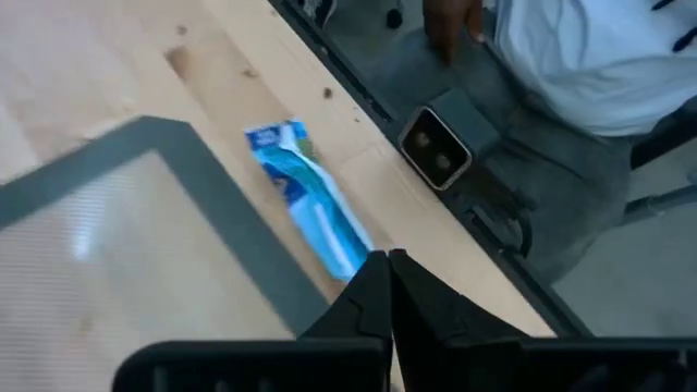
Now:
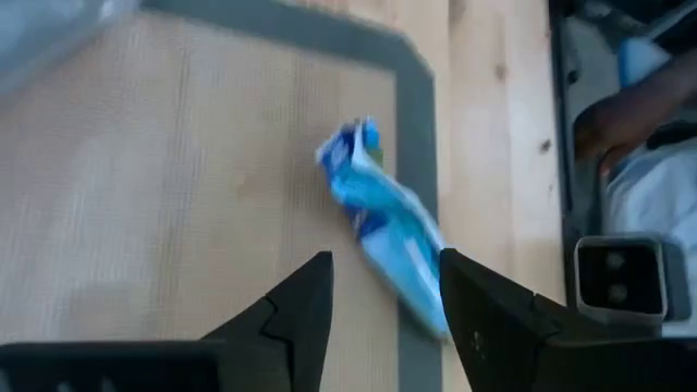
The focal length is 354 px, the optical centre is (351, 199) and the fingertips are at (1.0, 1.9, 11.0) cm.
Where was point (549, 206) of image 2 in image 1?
[367, 133]
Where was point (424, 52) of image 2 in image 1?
[169, 113]
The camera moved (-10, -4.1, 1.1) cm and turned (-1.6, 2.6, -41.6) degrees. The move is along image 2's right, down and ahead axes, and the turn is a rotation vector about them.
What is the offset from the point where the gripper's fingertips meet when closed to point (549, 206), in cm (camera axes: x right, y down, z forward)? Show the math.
Match in image 1: (367, 133)
Lens distortion: small
Without the rotation = (367, 133) rotated by (1.6, -2.6, 41.6) degrees = (396, 146)
Parallax in x = 396 - 549 = -153 px
Pixels from centre = 396 - 351 = 45 px
Depth = (focal length · move right - pixels from centre · move ahead) / parallax = (354 · (-10) - 45 · 1.1) / (-153) = (-3540 - 49.5) / (-153) = -3589.5 / (-153) = 23.5 cm
Right of the camera ≈ 13.3 cm
Down from the camera ≈ 0.5 cm
Offset = (right, down, depth) - fingertips = (13.3, 0.5, 23.5) - (1.0, 1.9, 11.0) = (12.3, -1.4, 12.5) cm
Would closing now pinch that exact spot? no
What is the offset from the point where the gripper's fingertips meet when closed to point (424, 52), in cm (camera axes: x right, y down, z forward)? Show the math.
Match in image 1: (169, 113)
Lens distortion: small
Without the rotation = (169, 113) rotated by (1.6, -2.6, 41.6) degrees = (258, -7)
Parallax in x = 258 - 424 = -166 px
Pixels from centre = 258 - 351 = -93 px
Depth = (focal length · move right - pixels from centre · move ahead) / parallax = (354 · (-10) - (-93) · 1.1) / (-166) = (-3540 - (-102.3)) / (-166) = -3437.7 / (-166) = 20.7 cm
Right of the camera = (x - centre x) · depth / focal length = (424 - 351) · 20.7 / 354 = 4.3 cm
Down from the camera = (y - centre y) · depth / focal length = (52 - 199) · 20.7 / 354 = -8.6 cm
Offset = (right, down, depth) - fingertips = (4.3, -8.6, 20.7) - (1.0, 1.9, 11.0) = (3.3, -10.5, 9.7) cm
Would closing now pinch that exact spot? no
